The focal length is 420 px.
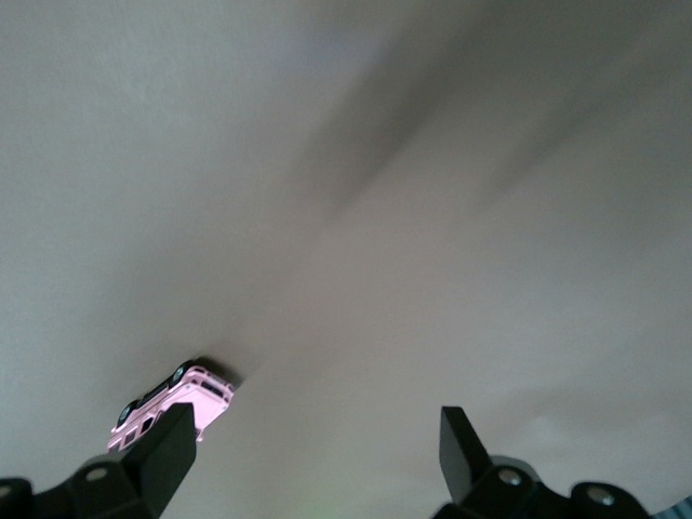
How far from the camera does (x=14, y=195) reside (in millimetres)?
260

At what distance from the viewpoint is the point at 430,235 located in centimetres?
29.7

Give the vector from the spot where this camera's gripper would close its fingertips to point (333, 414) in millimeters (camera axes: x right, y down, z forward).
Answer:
(-4, 87, 237)

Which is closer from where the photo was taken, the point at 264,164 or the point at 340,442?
the point at 264,164

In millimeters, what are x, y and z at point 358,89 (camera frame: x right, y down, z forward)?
(6, -99, 240)

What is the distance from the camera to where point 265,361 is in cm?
35.5

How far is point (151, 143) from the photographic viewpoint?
248mm

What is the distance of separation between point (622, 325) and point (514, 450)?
186 millimetres

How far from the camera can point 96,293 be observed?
1.005 ft

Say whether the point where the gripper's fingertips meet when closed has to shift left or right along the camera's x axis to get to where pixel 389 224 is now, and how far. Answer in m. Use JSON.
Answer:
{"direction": "right", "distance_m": 0.039}

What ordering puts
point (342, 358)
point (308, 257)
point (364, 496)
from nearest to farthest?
point (308, 257)
point (342, 358)
point (364, 496)

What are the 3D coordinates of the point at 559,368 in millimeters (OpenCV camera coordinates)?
(195, 99, 384)

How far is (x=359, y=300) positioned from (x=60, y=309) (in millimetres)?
226

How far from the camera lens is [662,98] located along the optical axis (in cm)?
25.4

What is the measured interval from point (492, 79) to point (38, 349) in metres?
0.387

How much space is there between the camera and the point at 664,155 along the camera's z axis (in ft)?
0.901

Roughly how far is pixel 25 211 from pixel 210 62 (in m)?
0.158

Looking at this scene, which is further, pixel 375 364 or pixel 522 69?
pixel 375 364

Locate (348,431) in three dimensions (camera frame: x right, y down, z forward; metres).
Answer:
(0.000, 0.171, 0.417)

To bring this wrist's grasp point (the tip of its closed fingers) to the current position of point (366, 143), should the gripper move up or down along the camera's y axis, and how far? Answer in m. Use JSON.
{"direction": "up", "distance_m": 0.132}

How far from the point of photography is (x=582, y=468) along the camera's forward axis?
486 mm

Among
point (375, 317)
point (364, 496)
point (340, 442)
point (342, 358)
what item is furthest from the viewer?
point (364, 496)

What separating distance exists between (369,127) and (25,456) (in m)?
0.452

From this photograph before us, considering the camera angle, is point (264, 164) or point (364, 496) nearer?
point (264, 164)

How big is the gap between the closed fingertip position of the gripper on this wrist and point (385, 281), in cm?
16.3

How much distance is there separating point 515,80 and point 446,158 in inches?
2.30

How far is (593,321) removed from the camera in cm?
35.5
